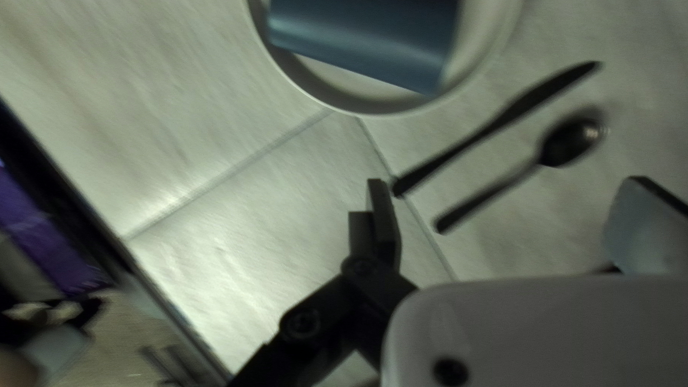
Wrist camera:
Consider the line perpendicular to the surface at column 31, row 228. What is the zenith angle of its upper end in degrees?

27

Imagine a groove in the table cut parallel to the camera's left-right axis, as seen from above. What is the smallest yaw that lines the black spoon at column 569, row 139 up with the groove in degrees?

43

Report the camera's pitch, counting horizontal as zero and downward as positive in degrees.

72

